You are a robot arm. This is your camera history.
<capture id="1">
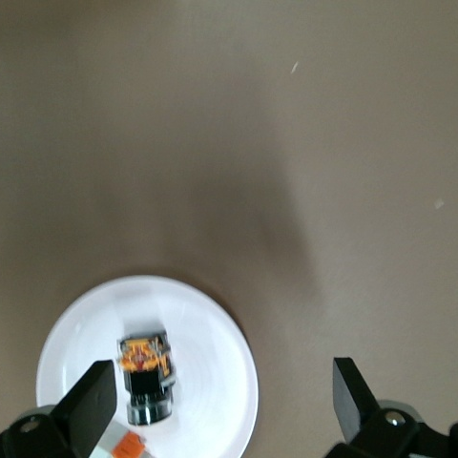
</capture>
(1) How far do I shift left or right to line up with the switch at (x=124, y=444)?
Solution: left: 9.1 centimetres
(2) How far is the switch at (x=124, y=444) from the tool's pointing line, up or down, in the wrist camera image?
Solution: down: 13.2 centimetres
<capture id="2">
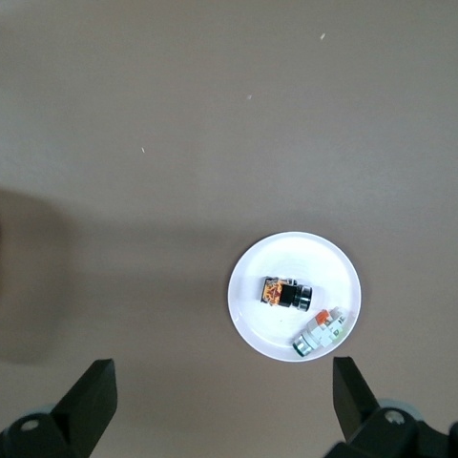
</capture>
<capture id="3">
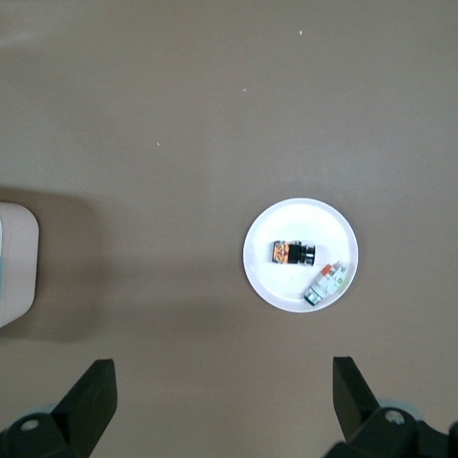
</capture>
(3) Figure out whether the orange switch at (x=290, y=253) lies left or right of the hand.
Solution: right
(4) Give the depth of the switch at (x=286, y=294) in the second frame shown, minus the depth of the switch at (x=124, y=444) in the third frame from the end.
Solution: 20.0 centimetres
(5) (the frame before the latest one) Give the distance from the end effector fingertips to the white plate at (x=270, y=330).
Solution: 38.4 centimetres
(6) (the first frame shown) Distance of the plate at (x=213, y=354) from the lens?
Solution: 31.2 centimetres
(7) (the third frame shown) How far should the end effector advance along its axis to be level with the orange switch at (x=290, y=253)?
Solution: 42.2 centimetres
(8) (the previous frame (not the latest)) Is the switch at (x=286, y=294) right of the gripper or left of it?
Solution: right
